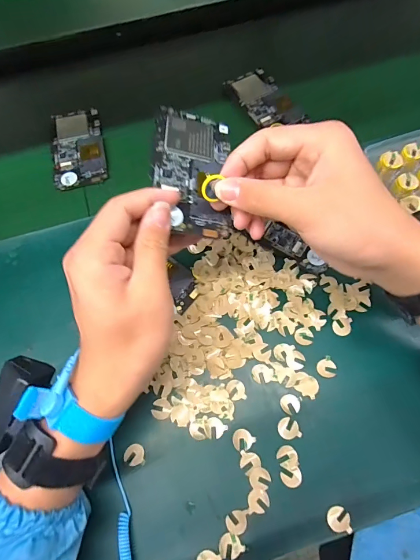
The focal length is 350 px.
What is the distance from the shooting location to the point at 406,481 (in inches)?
11.34

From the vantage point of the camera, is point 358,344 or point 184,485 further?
point 358,344

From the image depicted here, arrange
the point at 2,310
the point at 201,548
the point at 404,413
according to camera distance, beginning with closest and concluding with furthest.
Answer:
the point at 201,548, the point at 404,413, the point at 2,310

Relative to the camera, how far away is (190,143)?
11.58 inches

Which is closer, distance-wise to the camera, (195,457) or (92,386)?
(92,386)

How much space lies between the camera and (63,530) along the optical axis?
0.768 ft

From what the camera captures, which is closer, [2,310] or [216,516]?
[216,516]

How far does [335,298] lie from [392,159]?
153 mm

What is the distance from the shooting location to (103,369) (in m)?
0.226

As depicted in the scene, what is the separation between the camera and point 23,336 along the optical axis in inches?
14.00

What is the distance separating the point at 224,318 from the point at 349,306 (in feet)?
0.408

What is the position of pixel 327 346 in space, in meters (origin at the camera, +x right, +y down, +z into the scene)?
(0.113, 0.064, 0.335)

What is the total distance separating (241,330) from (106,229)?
174mm

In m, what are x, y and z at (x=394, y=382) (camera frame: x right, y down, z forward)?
(0.169, 0.094, 0.322)

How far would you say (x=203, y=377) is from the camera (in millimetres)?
327

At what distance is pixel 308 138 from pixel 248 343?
0.189 meters

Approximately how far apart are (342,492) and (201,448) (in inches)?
4.74

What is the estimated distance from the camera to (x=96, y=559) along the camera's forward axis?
27.5 centimetres

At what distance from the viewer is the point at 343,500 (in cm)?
28.3

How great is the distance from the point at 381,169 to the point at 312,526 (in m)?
0.335

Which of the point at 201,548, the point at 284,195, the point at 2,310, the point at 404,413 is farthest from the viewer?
the point at 2,310

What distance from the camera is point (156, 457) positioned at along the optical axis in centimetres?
30.3

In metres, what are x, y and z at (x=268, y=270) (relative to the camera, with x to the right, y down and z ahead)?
(0.061, -0.010, 0.362)
